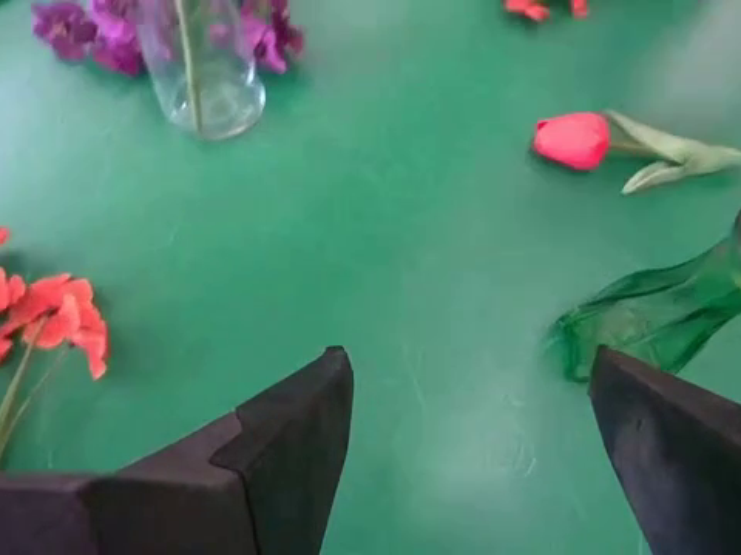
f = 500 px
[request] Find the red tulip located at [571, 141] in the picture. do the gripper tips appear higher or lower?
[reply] Lower.
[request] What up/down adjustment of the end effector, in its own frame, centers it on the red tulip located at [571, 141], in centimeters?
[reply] Up by 3.2 centimeters.
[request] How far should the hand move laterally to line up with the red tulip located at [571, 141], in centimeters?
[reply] Right by 7.6 centimeters.
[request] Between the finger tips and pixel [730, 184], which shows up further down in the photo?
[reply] The finger tips.
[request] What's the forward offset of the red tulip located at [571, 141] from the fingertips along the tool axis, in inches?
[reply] Roughly 8.7 inches.
